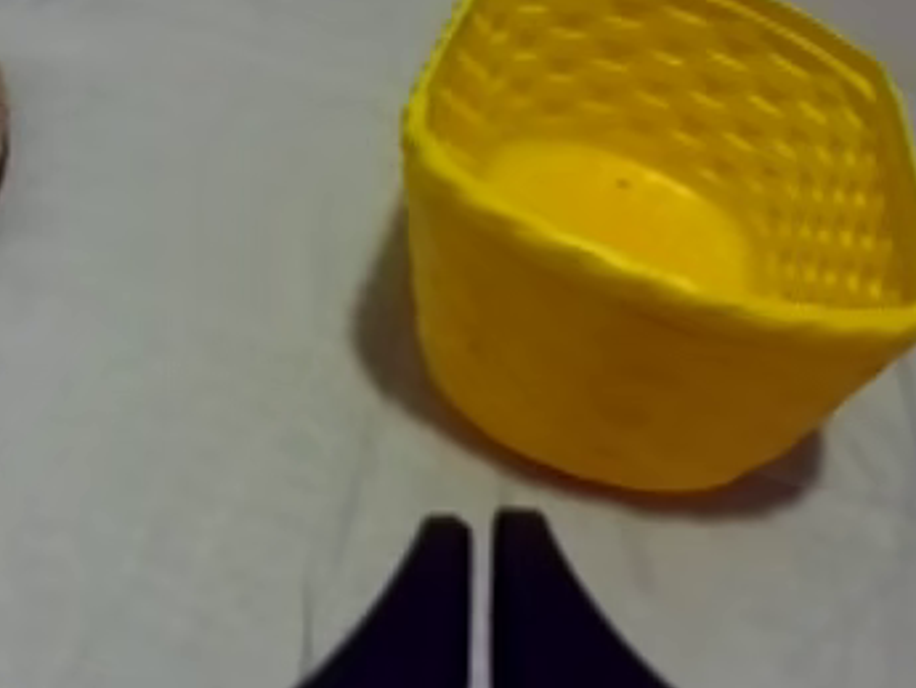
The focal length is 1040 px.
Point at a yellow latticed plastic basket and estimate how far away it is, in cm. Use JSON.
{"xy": [675, 237], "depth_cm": 45.9}
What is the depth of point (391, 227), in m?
0.41
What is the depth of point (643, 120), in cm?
47.3
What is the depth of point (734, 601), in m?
0.33
